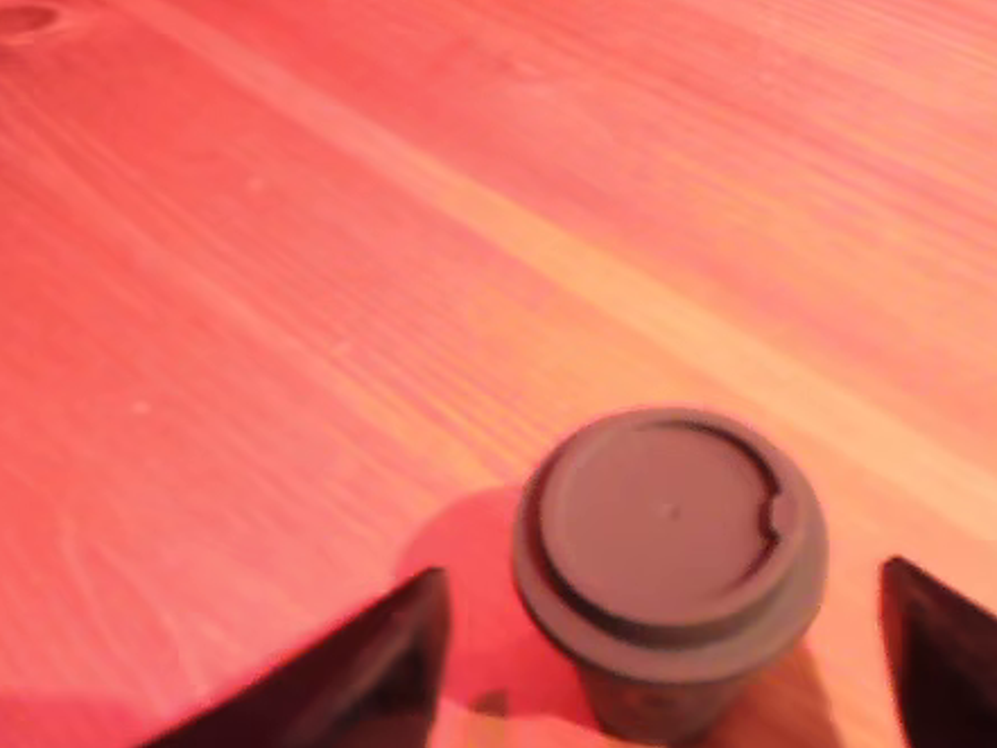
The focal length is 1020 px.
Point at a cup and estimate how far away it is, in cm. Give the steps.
Pixel: (670, 541)
Edges: (553, 451), (768, 666)
Span in pixels = sqrt((768 - 553)**2 + (666 - 451)**2) = 304 px
Real span ~ 3.4 cm
Depth = focal length * real span / span in pixels = 1020 * 3.4 / 304 = 11.4 cm
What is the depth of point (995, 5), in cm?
26.2
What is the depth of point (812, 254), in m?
0.201
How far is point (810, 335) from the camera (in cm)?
18.7
